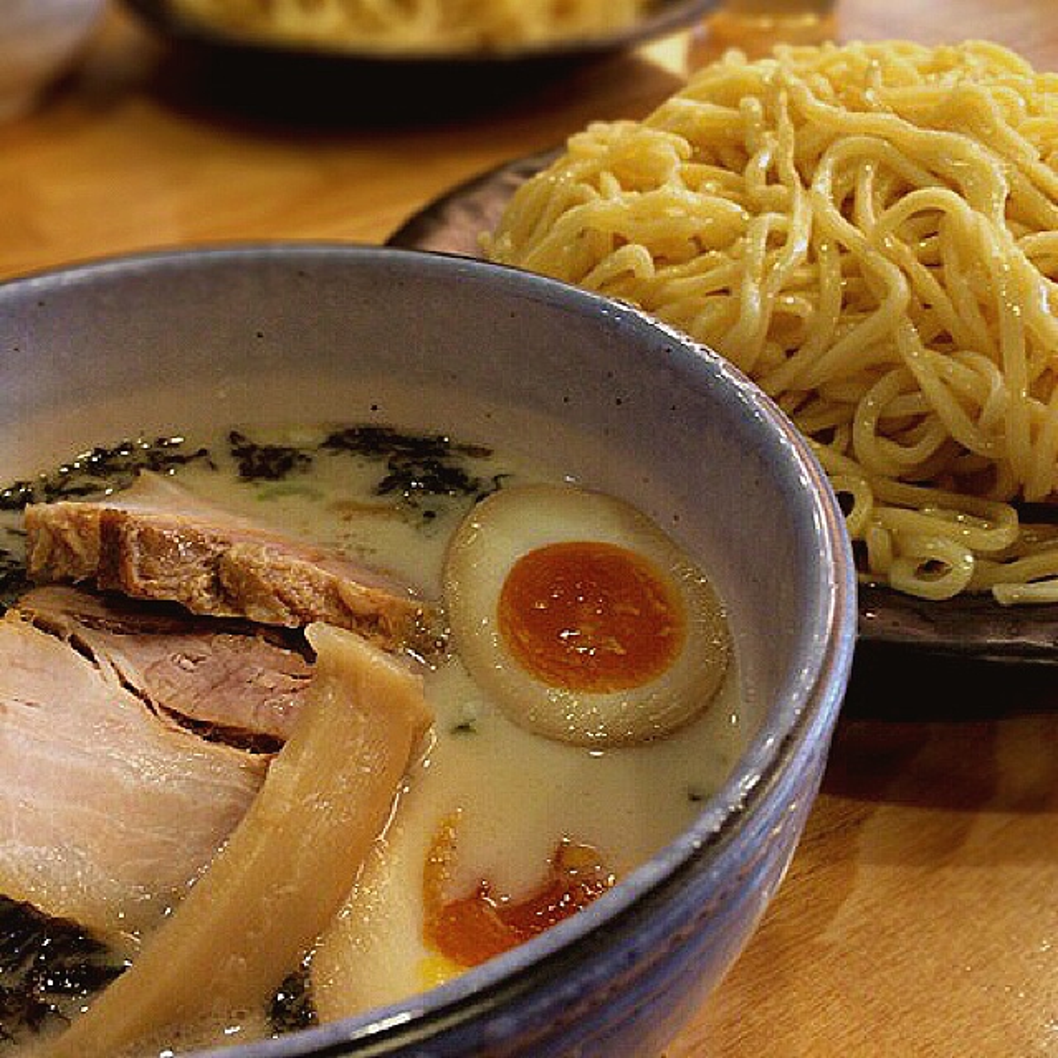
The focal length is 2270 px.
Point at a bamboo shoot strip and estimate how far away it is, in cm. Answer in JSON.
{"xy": [273, 857], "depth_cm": 33.5}
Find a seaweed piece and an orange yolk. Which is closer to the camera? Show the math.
Seaweed piece: at (415, 463), depth: about 43.6 cm
Orange yolk: at (505, 915), depth: about 34.8 cm
Compare the depths: 34.8 < 43.6
Answer: orange yolk
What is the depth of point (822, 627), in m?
0.338
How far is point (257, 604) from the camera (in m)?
0.386
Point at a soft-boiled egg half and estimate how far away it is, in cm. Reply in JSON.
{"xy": [584, 617], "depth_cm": 39.0}
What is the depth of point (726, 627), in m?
0.384
